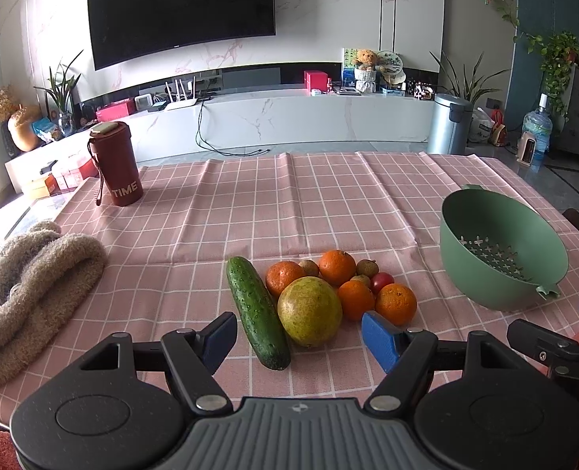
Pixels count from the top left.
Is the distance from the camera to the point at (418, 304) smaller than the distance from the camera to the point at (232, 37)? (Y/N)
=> Y.
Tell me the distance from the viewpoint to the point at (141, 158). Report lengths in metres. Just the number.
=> 1.73
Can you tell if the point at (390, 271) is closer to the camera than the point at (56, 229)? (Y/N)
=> Y.
